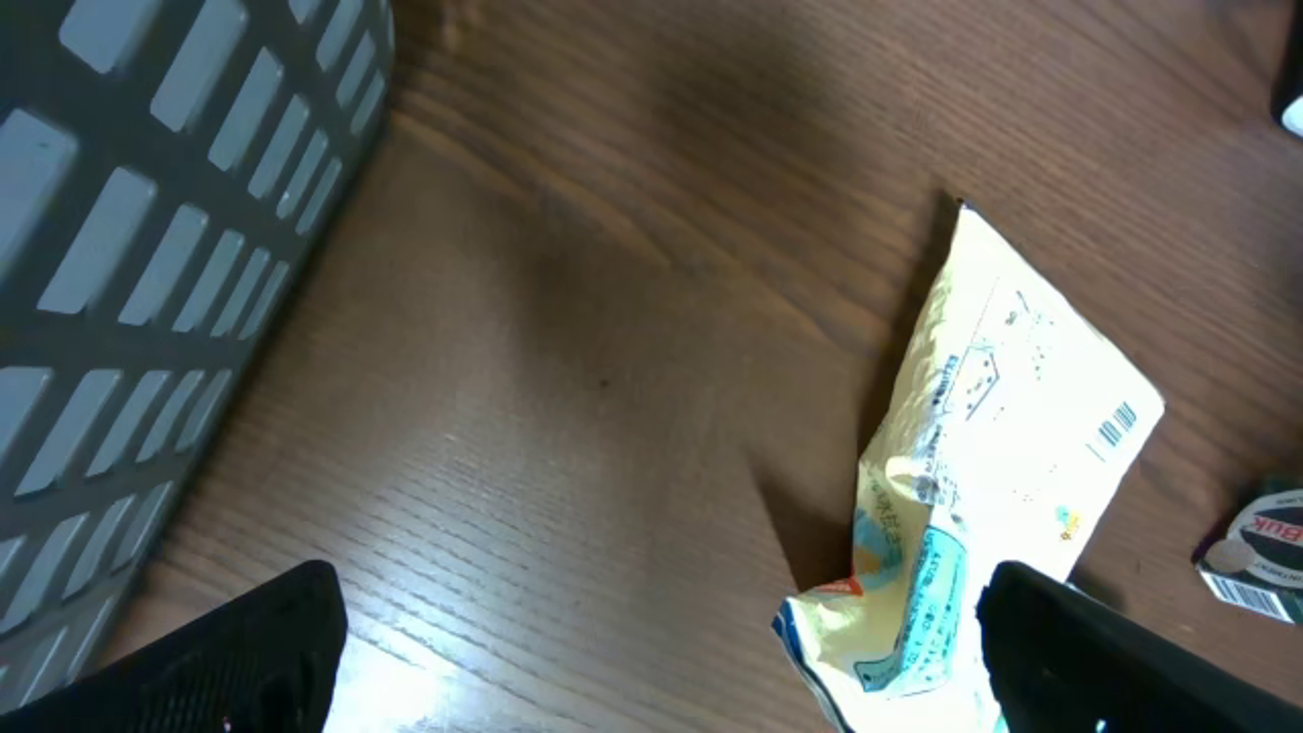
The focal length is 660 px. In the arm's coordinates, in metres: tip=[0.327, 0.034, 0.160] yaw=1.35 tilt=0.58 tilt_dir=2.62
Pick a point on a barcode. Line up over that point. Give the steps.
Barcode: at (1247, 597)
Going straight down, the gripper lands at: (569, 490)
Error right in the image ≈ 0.315 m
Error up in the image ≈ -0.050 m
Image right, in the arm's axes = (cos(yaw), sin(yaw)) = (cos(1.35), sin(1.35)) = (0.219, 0.976)
Image up, in the arm's axes = (-sin(yaw), cos(yaw)) = (-0.976, 0.219)
Move = error right × image right + error up × image up = 0.315 × (0.219, 0.976) + (-0.050) × (-0.976, 0.219) = (0.118, 0.296) m
New position = tip + move = (0.327, 0.034) + (0.118, 0.296) = (0.445, 0.330) m
Distance to move = √(0.118² + 0.296²) = 0.319 m
Lined up before moving (within 0.02 m)? 0.319 ≥ 0.02, so no
